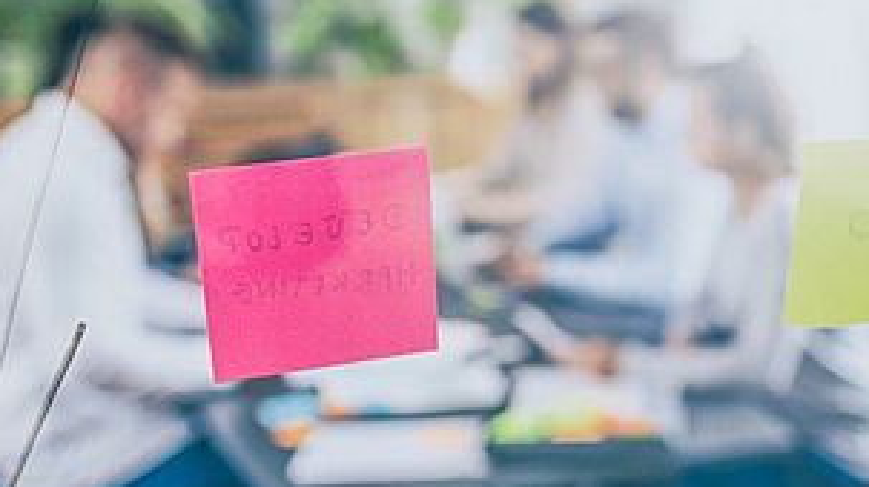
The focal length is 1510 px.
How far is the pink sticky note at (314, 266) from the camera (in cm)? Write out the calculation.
Edges: (199, 278), (435, 250)
True span ~ 9.8 cm
Apparent span = sqrt((435 - 199)**2 + (278 - 250)**2) = 238 px
Distance from the camera = focal length * true span / apparent span = 1510 * 9.8 / 238 = 62.2 cm
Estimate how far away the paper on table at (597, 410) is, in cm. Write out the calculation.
Edges: (492, 419), (683, 419)
True span ~ 24.6 cm
Apparent span = 683 - 492 = 191 px
Distance from the camera = focal length * true span / apparent span = 1510 * 24.6 / 191 = 194.5 cm
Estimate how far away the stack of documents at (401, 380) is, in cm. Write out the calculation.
Edges: (286, 379), (503, 366)
True span ~ 28.9 cm
Apparent span = sqrt((503 - 286)**2 + (379 - 366)**2) = 217 px
Distance from the camera = focal length * true span / apparent span = 1510 * 28.9 / 217 = 201.1 cm
